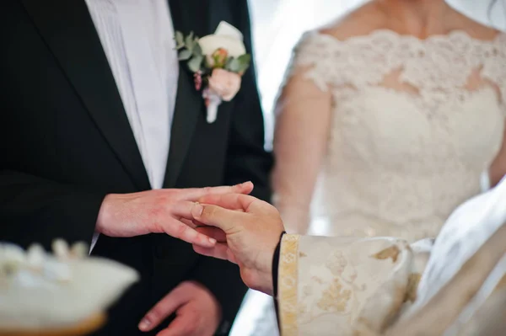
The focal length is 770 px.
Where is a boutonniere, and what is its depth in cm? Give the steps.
Pixel: (215, 64)
Opposite edges: (211, 34), (215, 120)
Size in the image = √((215 - 211)² + (120 - 34)²) = 86 px
Actual size ≈ 11.0 cm
Distance = focal length · actual size / size in the image = 770 · 11.0 / 86 = 98.5 cm
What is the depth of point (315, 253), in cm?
87.7
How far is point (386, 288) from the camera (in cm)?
85.5
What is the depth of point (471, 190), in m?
1.122
